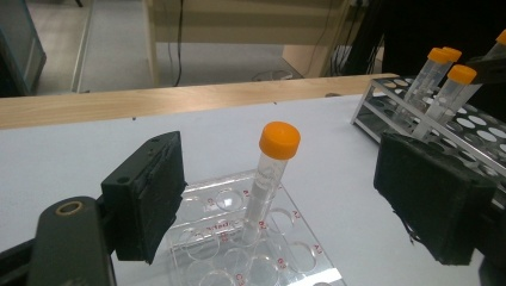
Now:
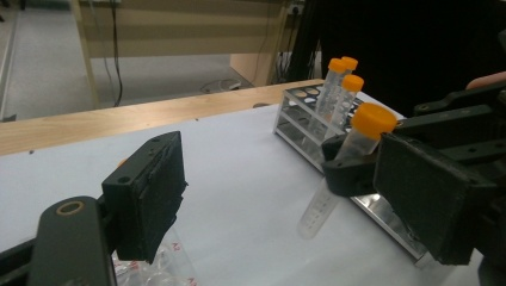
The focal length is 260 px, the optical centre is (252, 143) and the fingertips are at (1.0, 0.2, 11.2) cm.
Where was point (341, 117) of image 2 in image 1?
[442, 110]
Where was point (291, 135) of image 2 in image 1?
[371, 126]
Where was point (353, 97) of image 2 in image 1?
[462, 88]
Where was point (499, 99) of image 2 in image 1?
out of view
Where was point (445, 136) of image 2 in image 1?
out of view
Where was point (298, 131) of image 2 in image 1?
[382, 123]
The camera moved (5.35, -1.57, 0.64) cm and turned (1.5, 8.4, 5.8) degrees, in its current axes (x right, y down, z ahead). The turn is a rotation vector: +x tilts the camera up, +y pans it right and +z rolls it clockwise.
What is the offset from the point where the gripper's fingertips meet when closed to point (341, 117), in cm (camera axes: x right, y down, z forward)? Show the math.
In image 1: (442, 110)
Lens distortion: small
With the camera's turn undone = (442, 110) rotated by (-1.5, -8.4, -5.8) degrees = (385, 104)
Parallax in x = 385 - 341 = 44 px
Pixels from centre = 385 - 252 = 133 px
Depth = (focal length × move right - pixels from centre × move ahead) / parallax = (260 × 5.35 - 133 × 0.64) / 44 = (1391 - 85.12) / 44 = 1305.88 / 44 = 29.7 cm
Right of the camera = (x - centre x) × depth / focal length = (341 - 252) × 29.7 / 260 = 10.2 cm
Down from the camera = (y - centre y) × depth / focal length = (117 - 143) × 29.7 / 260 = -3.0 cm
From the fingertips = (right, down, depth) - fingertips = (10.2, -3.0, 29.7) - (1.0, 0.2, 11.2) = (9.2, -3.2, 18.5) cm
Would closing now pinch that exact spot? no
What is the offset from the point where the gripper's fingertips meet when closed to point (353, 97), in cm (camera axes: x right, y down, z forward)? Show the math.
In image 1: (462, 88)
Lens distortion: small
With the camera's turn undone = (462, 88) rotated by (-1.5, -8.4, -5.8) degrees = (399, 83)
Parallax in x = 399 - 353 = 46 px
Pixels from centre = 399 - 252 = 147 px
Depth = (focal length × move right - pixels from centre × move ahead) / parallax = (260 × 5.35 - 147 × 0.64) / 46 = (1391 - 94.08) / 46 = 1296.92 / 46 = 28.2 cm
Right of the camera = (x - centre x) × depth / focal length = (353 - 252) × 28.2 / 260 = 11.0 cm
Down from the camera = (y - centre y) × depth / focal length = (97 - 143) × 28.2 / 260 = -5.0 cm
From the fingertips = (right, down, depth) - fingertips = (11.0, -5.0, 28.2) - (1.0, 0.2, 11.2) = (10.0, -5.2, 17.0) cm
Would closing now pinch that exact spot? no
